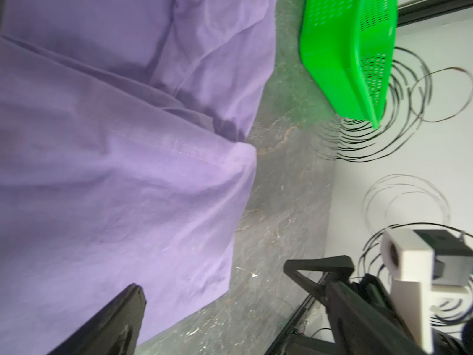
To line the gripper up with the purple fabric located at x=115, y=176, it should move 7.7cm left and 3.2cm up.
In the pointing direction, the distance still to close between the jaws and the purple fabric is 5.2cm.
